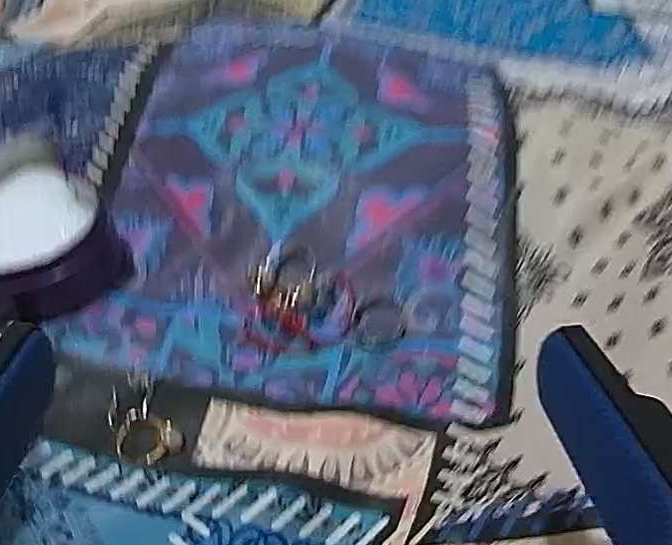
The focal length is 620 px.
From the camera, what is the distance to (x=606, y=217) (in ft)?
0.837

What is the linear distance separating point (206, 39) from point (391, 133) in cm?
14.9

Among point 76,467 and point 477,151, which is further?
point 477,151

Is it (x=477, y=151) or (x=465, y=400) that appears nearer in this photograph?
(x=465, y=400)

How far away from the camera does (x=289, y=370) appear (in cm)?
24.4

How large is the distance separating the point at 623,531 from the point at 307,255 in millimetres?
208

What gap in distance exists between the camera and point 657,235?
231mm

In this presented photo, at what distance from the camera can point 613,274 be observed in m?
0.236

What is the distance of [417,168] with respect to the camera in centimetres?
28.2

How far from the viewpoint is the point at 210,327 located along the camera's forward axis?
25.8 cm

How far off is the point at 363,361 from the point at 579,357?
14.7 centimetres

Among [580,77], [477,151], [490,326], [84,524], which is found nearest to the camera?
[84,524]

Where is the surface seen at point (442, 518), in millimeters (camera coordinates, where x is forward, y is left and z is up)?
(187, -35, -80)

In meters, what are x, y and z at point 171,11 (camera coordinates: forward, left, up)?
(0.445, 0.130, 0.205)

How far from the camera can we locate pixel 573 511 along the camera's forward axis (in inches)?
6.50

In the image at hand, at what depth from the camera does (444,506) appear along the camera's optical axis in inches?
7.58

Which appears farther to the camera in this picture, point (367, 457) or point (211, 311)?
point (211, 311)

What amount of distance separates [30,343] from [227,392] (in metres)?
0.140

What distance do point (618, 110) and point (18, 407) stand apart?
1.101 feet

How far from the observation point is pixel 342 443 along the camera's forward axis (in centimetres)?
21.9

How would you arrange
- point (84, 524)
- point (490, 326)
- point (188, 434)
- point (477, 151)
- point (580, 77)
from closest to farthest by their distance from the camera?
1. point (84, 524)
2. point (188, 434)
3. point (490, 326)
4. point (477, 151)
5. point (580, 77)

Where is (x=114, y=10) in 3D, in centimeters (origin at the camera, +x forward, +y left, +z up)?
(54.7, 22.2, 25.7)

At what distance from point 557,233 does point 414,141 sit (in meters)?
0.082
